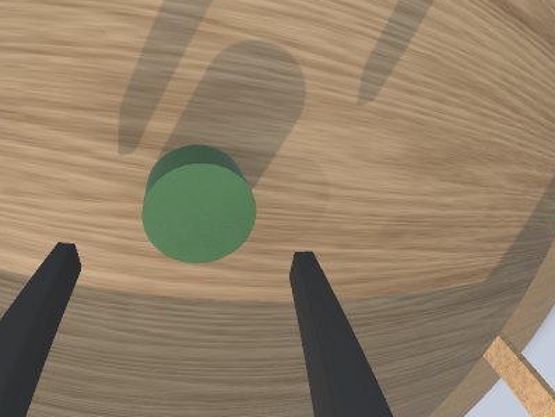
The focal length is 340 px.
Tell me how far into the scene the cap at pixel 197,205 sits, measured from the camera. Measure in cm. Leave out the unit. 11
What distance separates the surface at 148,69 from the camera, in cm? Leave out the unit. 11
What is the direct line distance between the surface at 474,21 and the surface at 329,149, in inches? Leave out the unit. 4
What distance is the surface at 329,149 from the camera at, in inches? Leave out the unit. 6
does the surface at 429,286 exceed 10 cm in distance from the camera Yes.
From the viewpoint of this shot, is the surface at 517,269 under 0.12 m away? No.
